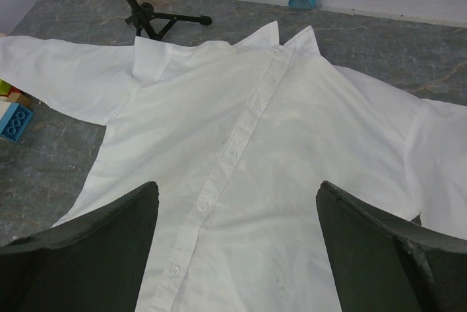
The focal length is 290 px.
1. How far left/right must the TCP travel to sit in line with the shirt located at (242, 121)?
My estimate is 5 millimeters to the right.
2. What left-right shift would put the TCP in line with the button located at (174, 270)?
Probably 81 millimeters to the left.
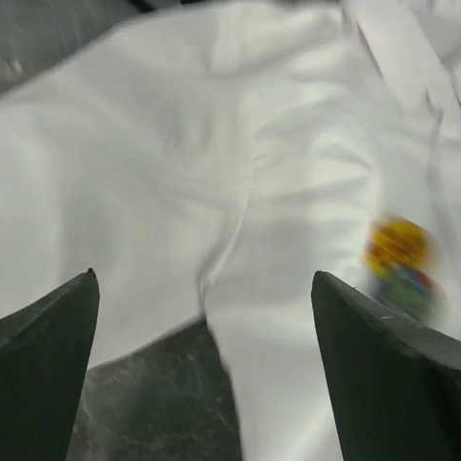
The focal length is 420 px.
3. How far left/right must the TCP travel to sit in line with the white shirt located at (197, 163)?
My estimate is 6 millimeters to the left.
